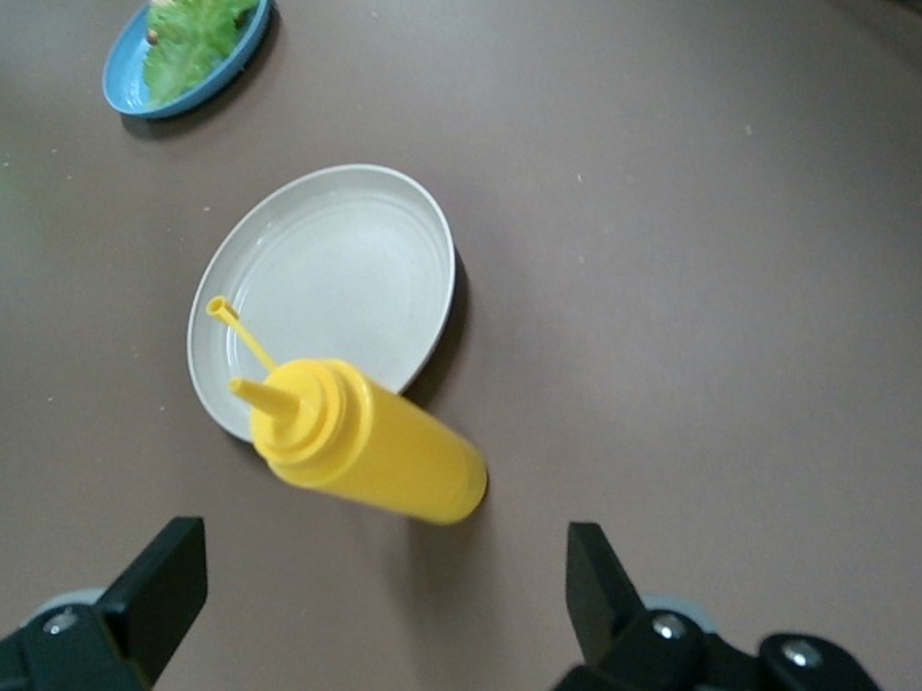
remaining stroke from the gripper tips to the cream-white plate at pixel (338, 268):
10.6in
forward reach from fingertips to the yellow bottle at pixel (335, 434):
1.8in
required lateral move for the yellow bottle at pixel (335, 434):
left
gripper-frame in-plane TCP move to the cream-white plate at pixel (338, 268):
left: 2.0in and up: 2.3in
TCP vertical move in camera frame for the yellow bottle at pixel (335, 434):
up
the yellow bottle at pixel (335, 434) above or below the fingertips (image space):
above
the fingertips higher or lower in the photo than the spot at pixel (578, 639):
higher
